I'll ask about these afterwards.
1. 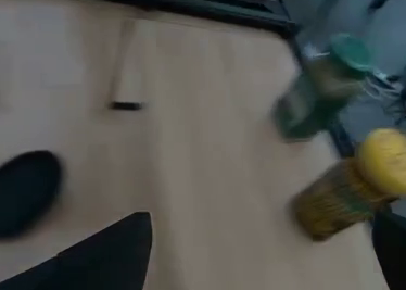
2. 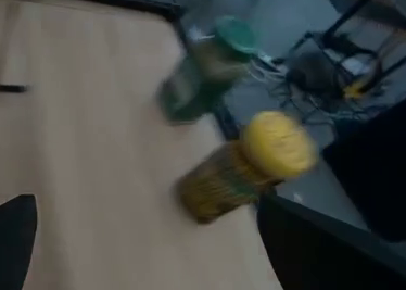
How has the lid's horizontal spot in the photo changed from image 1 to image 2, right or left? left
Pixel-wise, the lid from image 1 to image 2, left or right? left
